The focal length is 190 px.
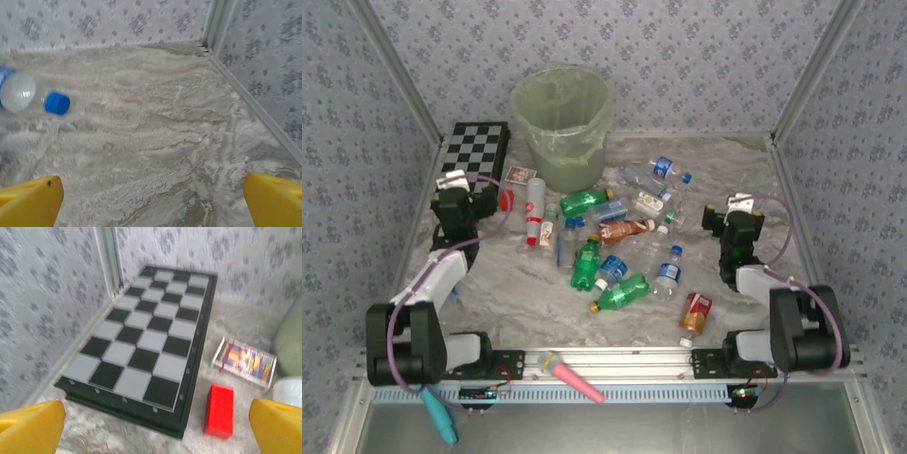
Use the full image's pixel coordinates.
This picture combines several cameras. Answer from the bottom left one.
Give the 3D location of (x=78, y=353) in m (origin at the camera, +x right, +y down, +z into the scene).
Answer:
(-0.115, 0.020, 0.282)

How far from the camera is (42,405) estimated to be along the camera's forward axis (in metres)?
0.082

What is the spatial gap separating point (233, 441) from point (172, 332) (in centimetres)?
17.5

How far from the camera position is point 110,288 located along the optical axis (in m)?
0.505

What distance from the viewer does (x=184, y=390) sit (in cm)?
23.7

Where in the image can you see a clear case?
(244, 362)

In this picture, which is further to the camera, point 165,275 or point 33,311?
point 165,275

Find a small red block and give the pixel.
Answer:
(219, 410)

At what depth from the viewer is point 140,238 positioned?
0.424 m

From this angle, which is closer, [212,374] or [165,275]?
[212,374]

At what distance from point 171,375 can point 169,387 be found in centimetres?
1.8

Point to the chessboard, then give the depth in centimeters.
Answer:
[151, 331], 31.1 centimeters

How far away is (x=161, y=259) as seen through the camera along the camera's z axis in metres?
0.445

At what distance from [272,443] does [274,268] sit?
0.414 metres

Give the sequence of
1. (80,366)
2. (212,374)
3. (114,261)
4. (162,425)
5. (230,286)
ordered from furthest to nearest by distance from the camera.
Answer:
(114,261) → (230,286) → (212,374) → (80,366) → (162,425)

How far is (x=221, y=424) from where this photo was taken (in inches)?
8.66

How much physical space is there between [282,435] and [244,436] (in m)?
0.201

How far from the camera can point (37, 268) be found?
29.4 centimetres

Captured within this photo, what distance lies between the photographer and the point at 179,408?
0.729 feet

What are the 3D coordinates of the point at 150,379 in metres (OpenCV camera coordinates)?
(-0.004, 0.052, 0.250)
